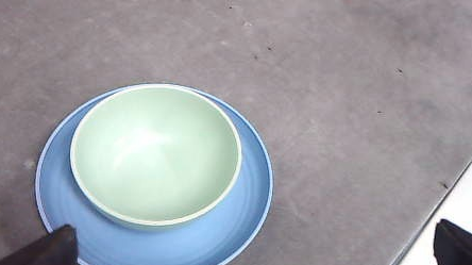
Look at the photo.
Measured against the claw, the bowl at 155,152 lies left.
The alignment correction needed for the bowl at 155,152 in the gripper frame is 0.098 metres to the left and 0.118 metres down.
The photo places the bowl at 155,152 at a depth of 0.457 metres.
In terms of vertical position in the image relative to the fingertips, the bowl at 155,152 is further up.
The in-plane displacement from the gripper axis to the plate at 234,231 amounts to 0.021 metres to the left and 0.166 metres down.
